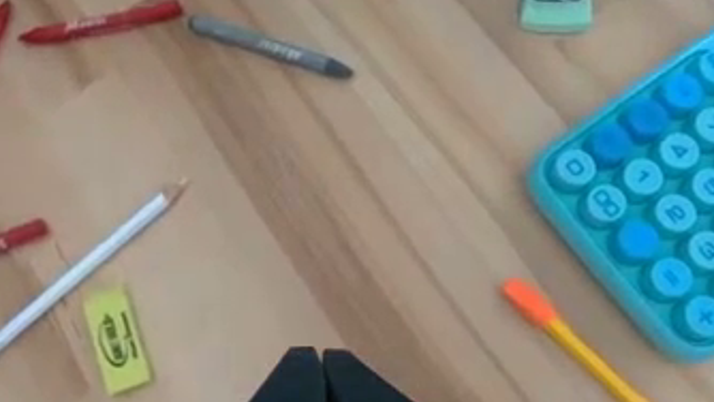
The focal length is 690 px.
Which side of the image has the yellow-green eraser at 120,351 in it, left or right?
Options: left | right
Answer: left
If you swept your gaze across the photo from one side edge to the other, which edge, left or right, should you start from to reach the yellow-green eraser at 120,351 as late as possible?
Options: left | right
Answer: right
